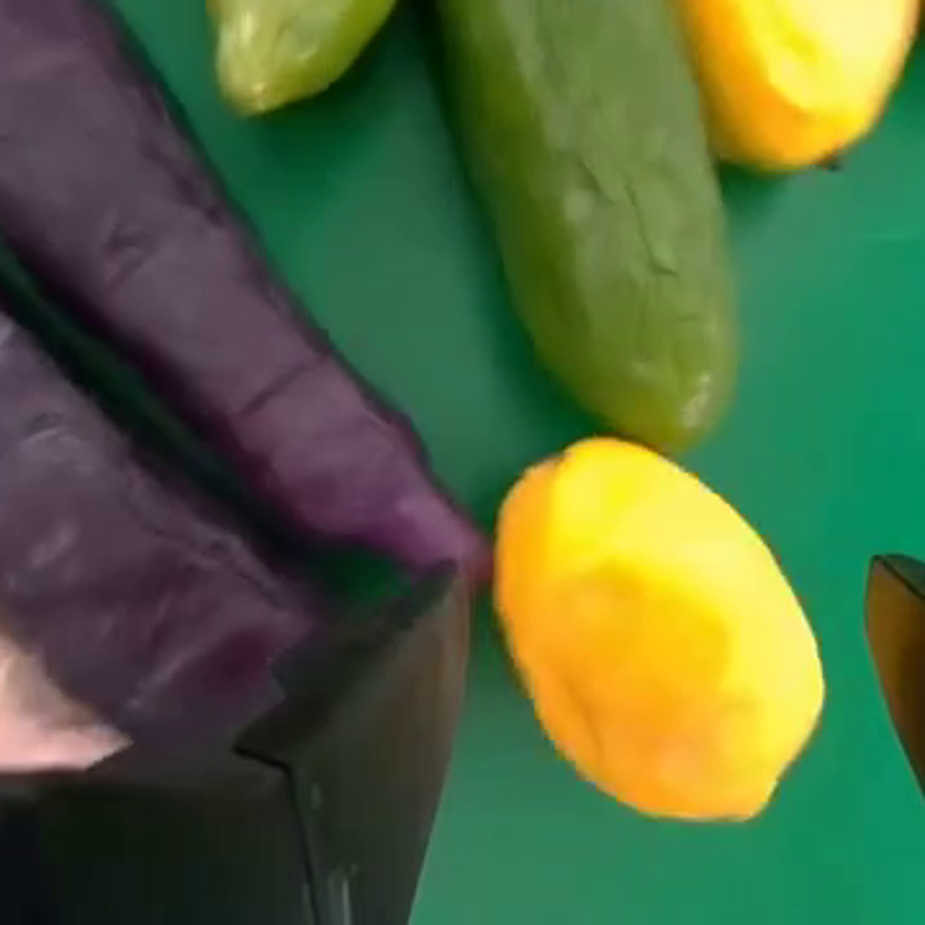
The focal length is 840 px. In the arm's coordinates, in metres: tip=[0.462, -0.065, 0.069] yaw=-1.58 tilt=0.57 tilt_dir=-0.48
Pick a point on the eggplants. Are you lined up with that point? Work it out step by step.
Eggplants: at (60, 463)
Spot straight below the gripper: (617, 603)
Offset right in the image ~ -0.081 m
Offset up in the image ~ 0.020 m
Image right, in the arm's axes = (cos(yaw), sin(yaw)) = (cos(-1.58), sin(-1.58)) = (-0.009, -1.000)
Image up, in the arm's axes = (-sin(yaw), cos(yaw)) = (1.000, -0.009)
Move = offset right * image right + offset up * image up = -0.081 * (-0.009, -1.000) + 0.020 * (1.000, -0.009) = (0.021, 0.081) m
Goal = tip + move = (0.462, -0.065) + (0.021, 0.081) = (0.483, 0.016) m
Distance to move = sqrt(0.021**2 + 0.081**2) = 0.084 m
Lined up (within 0.02 m)? 0.084 >= 0.02, so no
